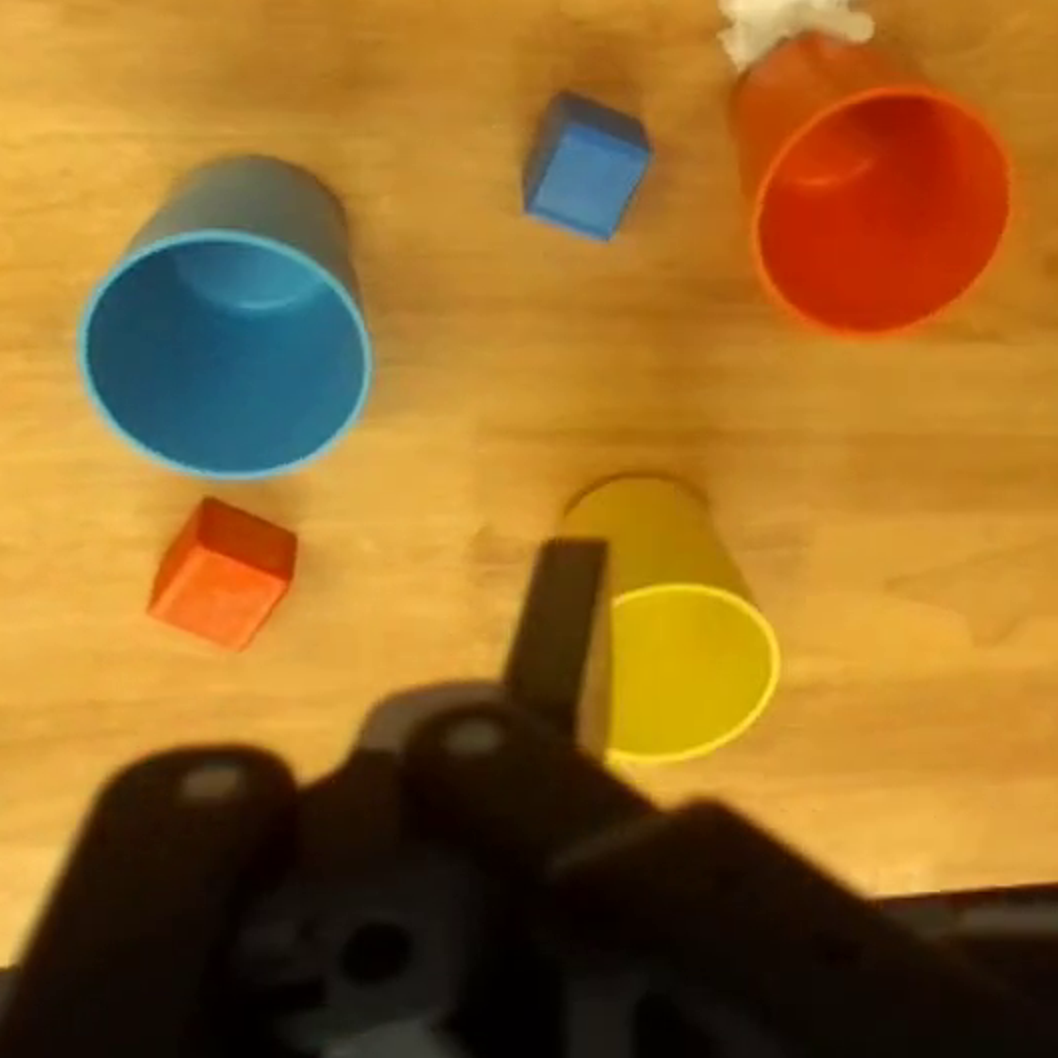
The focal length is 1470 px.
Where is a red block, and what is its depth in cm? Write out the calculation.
Pixel: (231, 559)
Opposite edges: (198, 634), (251, 515)
Apparent span = sqrt((251 - 198)**2 + (634 - 515)**2) = 130 px
Physical span ~ 4.5 cm
Distance from the camera = focal length * physical span / apparent span = 1470 * 4.5 / 130 = 50.9 cm
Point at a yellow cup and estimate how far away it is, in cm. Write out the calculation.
Pixel: (693, 645)
Opposite edges: (644, 477), (705, 753)
Apparent span = sqrt((705 - 644)**2 + (753 - 477)**2) = 283 px
Physical span ~ 10.0 cm
Distance from the camera = focal length * physical span / apparent span = 1470 * 10.0 / 283 = 51.9 cm
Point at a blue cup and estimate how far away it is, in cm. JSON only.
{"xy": [223, 345], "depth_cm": 46.1}
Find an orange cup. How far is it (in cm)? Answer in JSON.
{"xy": [871, 155], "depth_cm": 48.9}
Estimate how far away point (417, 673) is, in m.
0.580
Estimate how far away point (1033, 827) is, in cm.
68.7
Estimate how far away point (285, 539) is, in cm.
53.1
